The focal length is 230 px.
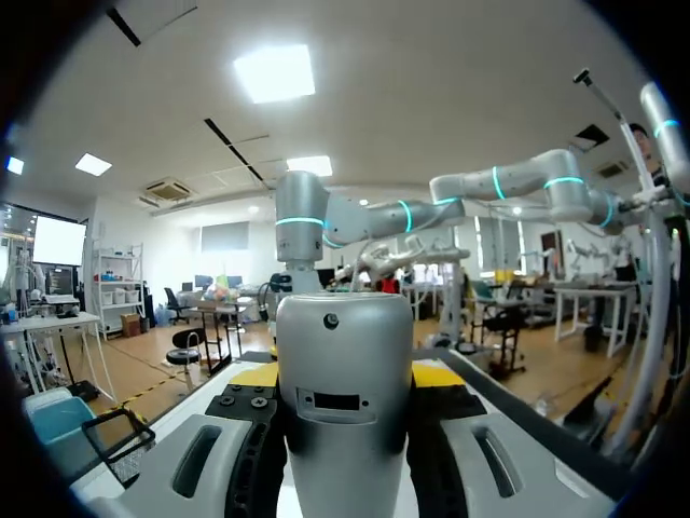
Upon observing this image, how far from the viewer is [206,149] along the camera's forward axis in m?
2.167

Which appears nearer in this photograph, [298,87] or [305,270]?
[305,270]

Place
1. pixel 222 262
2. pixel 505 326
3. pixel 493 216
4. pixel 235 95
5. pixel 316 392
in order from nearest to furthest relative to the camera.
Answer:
pixel 316 392 → pixel 235 95 → pixel 505 326 → pixel 493 216 → pixel 222 262

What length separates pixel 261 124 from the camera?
1.981 metres

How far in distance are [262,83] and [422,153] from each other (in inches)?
88.53

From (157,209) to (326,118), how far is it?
425.2cm

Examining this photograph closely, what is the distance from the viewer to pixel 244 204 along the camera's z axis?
4.048m

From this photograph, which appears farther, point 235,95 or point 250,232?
point 250,232

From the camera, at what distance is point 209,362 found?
1796mm

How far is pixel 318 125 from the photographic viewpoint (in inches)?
84.83

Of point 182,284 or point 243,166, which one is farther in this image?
point 182,284

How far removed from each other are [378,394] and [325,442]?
2.8 centimetres

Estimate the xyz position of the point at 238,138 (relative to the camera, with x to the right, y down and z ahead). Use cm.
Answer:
(-130.2, -149.8, 213.3)

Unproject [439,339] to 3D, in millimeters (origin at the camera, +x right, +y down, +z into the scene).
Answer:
(917, 747, 2151)

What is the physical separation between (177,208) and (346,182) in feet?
11.570

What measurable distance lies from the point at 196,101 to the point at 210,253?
3.863 m

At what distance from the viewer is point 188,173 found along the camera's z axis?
2590mm

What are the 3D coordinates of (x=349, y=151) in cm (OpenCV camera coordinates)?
(-0.6, -153.3, 276.8)

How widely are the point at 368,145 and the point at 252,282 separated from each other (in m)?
3.572

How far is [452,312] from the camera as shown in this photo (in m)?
2.047

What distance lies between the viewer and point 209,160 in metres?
2.431

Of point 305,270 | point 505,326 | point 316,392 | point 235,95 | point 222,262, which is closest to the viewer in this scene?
point 316,392

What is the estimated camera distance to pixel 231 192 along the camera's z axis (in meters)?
3.699
